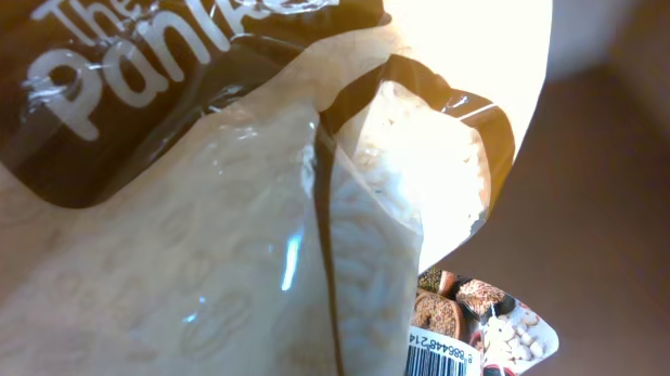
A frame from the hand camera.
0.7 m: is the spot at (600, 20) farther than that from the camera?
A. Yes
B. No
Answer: B
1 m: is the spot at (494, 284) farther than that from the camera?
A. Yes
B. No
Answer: B
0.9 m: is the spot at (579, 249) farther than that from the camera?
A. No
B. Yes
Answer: A
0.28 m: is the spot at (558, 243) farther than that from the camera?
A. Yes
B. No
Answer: A
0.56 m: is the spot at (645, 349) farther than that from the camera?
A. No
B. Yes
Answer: A
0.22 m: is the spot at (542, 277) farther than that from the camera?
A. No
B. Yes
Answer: B
